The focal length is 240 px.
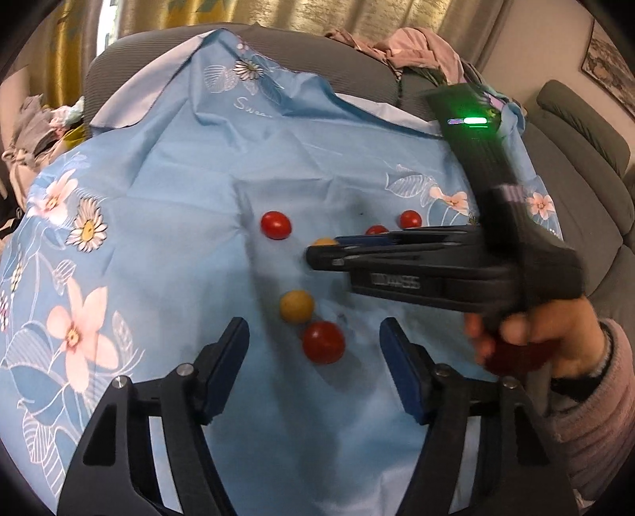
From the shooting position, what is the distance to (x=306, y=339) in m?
0.16

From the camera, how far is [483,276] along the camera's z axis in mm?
76

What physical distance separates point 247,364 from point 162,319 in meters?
0.07

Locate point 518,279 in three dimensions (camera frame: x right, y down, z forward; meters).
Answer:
(0.084, 0.008, 0.076)

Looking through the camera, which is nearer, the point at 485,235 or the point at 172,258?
the point at 485,235

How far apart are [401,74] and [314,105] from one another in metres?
0.29

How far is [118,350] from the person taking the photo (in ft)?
0.40

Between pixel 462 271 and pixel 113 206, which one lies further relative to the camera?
pixel 113 206

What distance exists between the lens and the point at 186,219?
0.602 feet

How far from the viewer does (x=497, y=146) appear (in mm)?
72

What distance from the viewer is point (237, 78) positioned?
35.9 centimetres

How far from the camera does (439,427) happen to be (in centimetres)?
4.5

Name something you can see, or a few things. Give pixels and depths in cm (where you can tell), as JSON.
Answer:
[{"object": "yellow fruit", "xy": [297, 305], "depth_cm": 17.2}, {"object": "blue flowered cloth", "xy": [166, 167], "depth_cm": 21.7}, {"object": "grey sofa", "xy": [587, 158]}, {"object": "red tomato", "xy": [324, 342], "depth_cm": 15.6}]

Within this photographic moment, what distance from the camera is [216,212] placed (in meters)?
0.19

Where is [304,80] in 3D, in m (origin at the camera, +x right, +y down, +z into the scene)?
(-0.026, -0.350, 0.383)

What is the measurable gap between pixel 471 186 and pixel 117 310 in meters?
0.24

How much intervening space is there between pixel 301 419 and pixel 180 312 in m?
0.11

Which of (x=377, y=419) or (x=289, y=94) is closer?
(x=377, y=419)
